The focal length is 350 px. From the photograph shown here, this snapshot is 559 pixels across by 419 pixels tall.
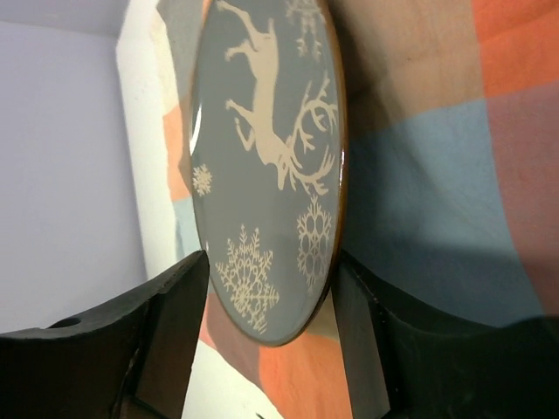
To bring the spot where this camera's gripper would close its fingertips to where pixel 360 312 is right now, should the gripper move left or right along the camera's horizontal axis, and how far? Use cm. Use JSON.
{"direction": "right", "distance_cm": 2.7}

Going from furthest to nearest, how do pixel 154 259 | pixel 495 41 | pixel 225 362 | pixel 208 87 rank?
1. pixel 154 259
2. pixel 225 362
3. pixel 208 87
4. pixel 495 41

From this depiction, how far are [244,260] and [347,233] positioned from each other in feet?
0.294

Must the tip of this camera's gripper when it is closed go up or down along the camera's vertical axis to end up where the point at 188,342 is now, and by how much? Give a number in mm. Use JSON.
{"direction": "down", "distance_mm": 24}

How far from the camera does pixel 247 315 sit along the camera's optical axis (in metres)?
0.219

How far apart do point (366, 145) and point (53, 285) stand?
68.9 centimetres

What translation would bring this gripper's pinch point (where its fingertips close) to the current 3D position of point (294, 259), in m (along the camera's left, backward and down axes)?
(-0.012, -0.023, 0.004)

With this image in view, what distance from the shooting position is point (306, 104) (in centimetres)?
14.9

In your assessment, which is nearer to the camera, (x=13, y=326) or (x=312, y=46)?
(x=312, y=46)

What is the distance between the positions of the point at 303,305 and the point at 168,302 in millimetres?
83

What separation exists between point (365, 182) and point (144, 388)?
10.7 centimetres

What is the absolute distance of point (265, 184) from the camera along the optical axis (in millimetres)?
196

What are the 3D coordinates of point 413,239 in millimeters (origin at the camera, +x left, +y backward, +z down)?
(-49, -128, 10)

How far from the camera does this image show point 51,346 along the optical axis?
0.048 metres

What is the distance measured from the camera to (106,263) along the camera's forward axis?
2.213ft

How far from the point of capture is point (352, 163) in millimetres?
148

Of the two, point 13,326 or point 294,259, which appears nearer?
point 294,259

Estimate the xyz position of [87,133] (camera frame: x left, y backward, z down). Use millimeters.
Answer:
(369, -654, -151)

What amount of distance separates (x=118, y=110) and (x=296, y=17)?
25.11 inches

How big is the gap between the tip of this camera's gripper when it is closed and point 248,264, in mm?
75

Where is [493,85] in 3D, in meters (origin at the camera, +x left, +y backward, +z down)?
(-0.062, -0.099, -0.037)

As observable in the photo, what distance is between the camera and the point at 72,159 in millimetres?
642

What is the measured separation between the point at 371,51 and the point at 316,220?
7.1 cm

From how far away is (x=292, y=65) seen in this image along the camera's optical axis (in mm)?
156

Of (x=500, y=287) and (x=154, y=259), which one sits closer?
(x=500, y=287)

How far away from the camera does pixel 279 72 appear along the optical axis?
16.7 centimetres

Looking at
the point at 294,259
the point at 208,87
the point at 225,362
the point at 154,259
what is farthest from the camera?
the point at 154,259
